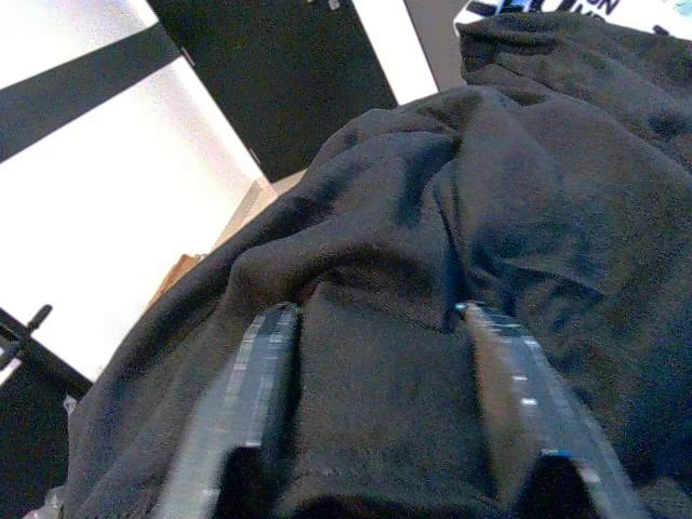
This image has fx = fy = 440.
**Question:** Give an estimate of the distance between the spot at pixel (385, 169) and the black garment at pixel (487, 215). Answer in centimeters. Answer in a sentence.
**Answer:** A string stretched from the spot at pixel (385, 169) to the black garment at pixel (487, 215) would measure 3.4 cm.

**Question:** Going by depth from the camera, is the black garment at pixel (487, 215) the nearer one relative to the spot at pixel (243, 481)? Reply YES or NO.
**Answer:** NO

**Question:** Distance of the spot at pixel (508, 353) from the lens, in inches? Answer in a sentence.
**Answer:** The spot at pixel (508, 353) lies at roughly 3.2 in from the camera.

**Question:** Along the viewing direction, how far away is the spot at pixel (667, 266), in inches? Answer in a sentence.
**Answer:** The spot at pixel (667, 266) has a depth from the camera of 3.7 in.

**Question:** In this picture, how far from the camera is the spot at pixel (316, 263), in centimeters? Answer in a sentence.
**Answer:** The distance from the camera to the spot at pixel (316, 263) is 10.8 cm.

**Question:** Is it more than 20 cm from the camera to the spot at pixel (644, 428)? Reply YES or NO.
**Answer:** NO

